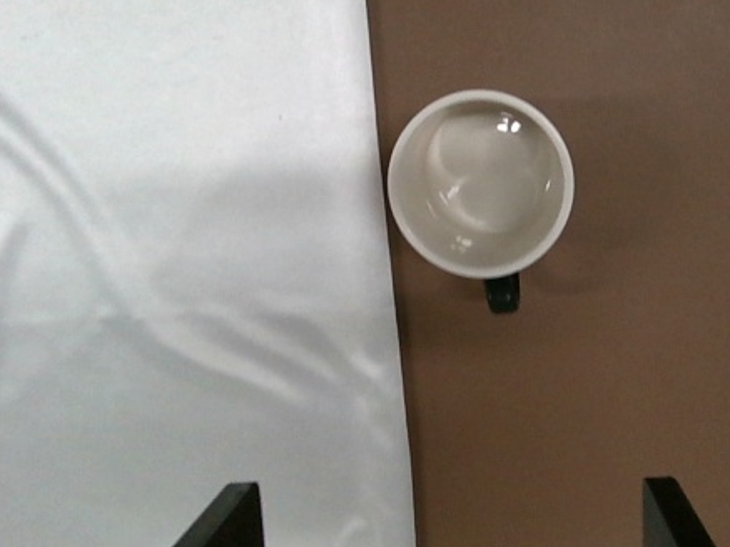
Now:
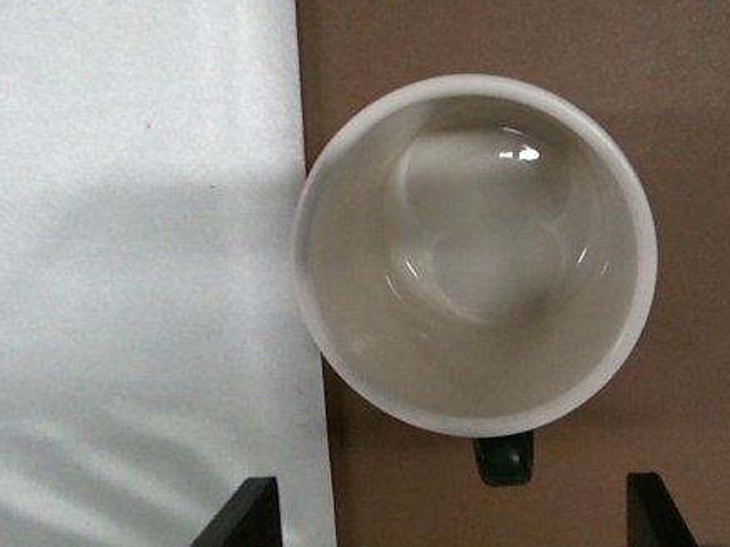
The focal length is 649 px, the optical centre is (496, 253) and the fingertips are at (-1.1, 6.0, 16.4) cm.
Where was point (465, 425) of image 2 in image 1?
[479, 272]
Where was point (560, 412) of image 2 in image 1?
[530, 260]
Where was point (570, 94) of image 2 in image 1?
[537, 90]
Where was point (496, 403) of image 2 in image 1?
[496, 261]
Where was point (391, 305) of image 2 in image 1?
[433, 221]
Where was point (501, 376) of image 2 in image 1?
[499, 251]
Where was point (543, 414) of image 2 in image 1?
[519, 264]
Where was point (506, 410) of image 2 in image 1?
[500, 263]
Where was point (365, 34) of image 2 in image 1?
[412, 58]
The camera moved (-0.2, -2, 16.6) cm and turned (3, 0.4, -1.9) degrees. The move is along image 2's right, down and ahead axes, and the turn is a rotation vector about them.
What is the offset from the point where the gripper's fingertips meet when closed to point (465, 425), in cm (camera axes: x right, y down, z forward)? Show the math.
Match in image 1: (479, 272)
Lens distortion: small
Corrected for the turn = (479, 272) rotated by (-3, -0.4, 1.9) degrees = (473, 305)
Disparity in y = 305 - 425 = -120 px
Pixels from centre = 305 - 253 = 52 px
Depth = (focal length · move down - pixels from centre · move ahead) / disparity = (649 · (-2) - 52 · 16.6) / (-120) = (-1298 - 863.2) / (-120) = -2161.2 / (-120) = 18.0 cm
Right of the camera = (x - centre x) · depth / focal length = (465 - 496) · 18.0 / 649 = -0.9 cm
Down from the camera = (y - centre y) · depth / focal length = (425 - 253) · 18.0 / 649 = 4.8 cm
Offset = (right, down, depth) - fingertips = (-0.9, 4.8, 18.0) - (-1.1, 6.0, 16.4) = (0.2, -1.2, 1.6) cm
Would the fingertips close on that exact spot? no
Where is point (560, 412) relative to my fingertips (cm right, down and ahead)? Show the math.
Match in image 1: (530, 260)
Lens distortion: small
Corrected for the turn = (530, 260) rotated by (-3, -0.4, 1.9) degrees = (525, 295)
Disparity in y = 295 - 412 = -117 px
Pixels from centre = 295 - 253 = 42 px
Depth = (focal length · move down - pixels from centre · move ahead) / disparity = (649 · (-2) - 42 · 16.6) / (-117) = (-1298 - 697.2) / (-117) = -1995.2 / (-117) = 17.1 cm
Right of the camera = (x - centre x) · depth / focal length = (560 - 496) · 17.1 / 649 = 1.7 cm
Down from the camera = (y - centre y) · depth / focal length = (412 - 253) · 17.1 / 649 = 4.2 cm
Offset = (right, down, depth) - fingertips = (1.7, 4.2, 17.1) - (-1.1, 6.0, 16.4) = (2.8, -1.8, 0.7) cm
Would the fingertips close on that exact spot? maybe
